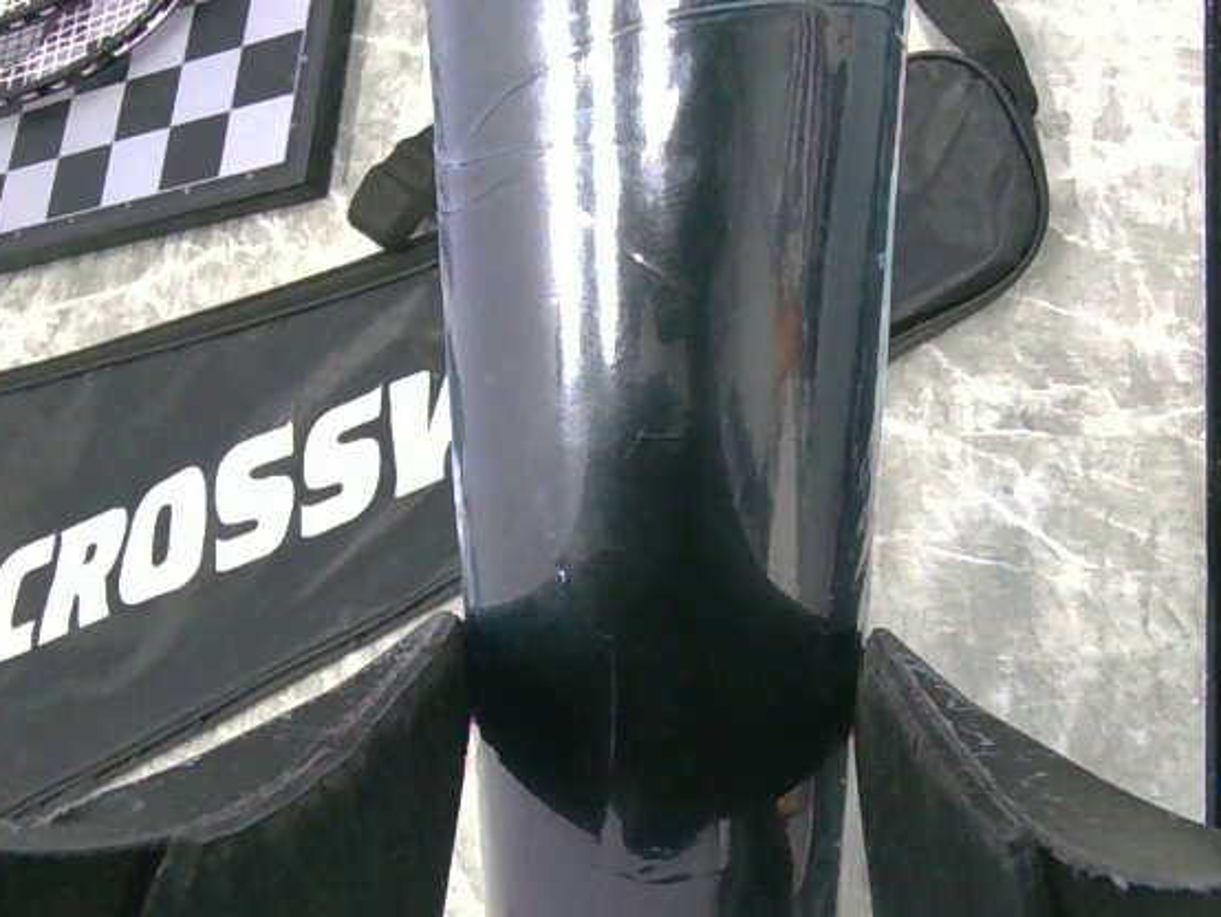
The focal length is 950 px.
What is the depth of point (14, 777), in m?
0.382
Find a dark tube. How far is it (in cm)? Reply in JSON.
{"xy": [664, 131], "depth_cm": 10.7}
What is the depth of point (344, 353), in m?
0.386
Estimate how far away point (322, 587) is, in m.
0.360
